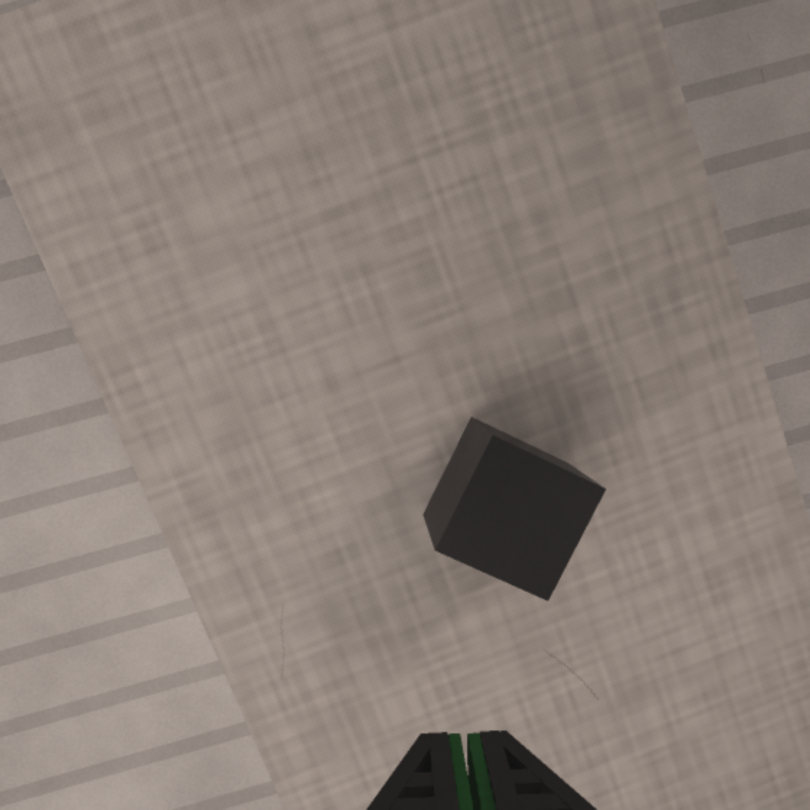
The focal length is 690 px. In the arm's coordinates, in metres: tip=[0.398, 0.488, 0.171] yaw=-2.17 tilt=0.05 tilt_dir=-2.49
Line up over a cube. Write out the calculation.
Cube: at (511, 509)
Where the gripper would land: (408, 527)
Gap right in the picture ≈ 0.026 m
Gap up in the picture ≈ 0.014 m
Picture right, in the arm's axes = (cos(yaw), sin(yaw)) = (cos(-2.17), sin(-2.17)) = (-0.564, -0.826)
Picture up, in the arm's axes = (-sin(yaw), cos(yaw)) = (0.826, -0.564)
Move = gap right × picture right + gap up × picture up = 0.026 × (-0.564, -0.826) + 0.014 × (0.826, -0.564) = (-0.003, -0.029) m
New position = tip + move = (0.398, 0.488) + (-0.003, -0.029) = (0.395, 0.459) m
Distance to move = √((-0.003)² + (-0.029)²) = 0.029 m
Lined up already (within 0.02 m)? 0.029 ≥ 0.02, so no
